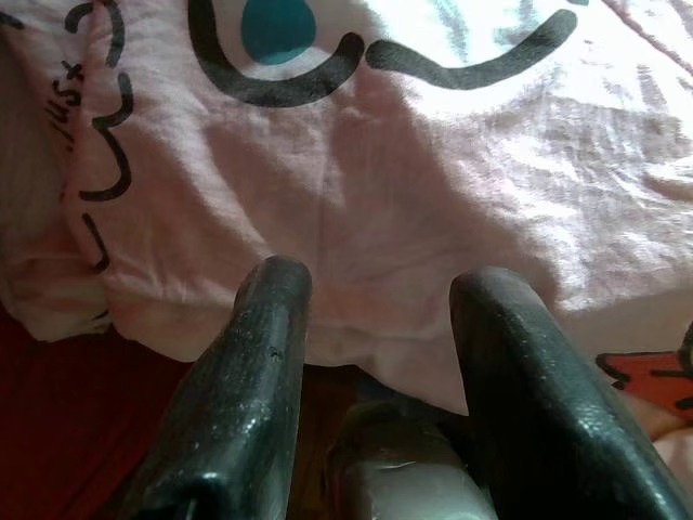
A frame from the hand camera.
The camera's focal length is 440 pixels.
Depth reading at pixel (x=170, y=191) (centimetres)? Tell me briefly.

It's 16.3 cm away.

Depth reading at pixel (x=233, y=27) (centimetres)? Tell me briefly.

It's 15.1 cm away.

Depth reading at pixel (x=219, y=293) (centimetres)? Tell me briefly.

It's 17.7 cm away.

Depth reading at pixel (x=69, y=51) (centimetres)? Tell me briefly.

It's 18.3 cm away.

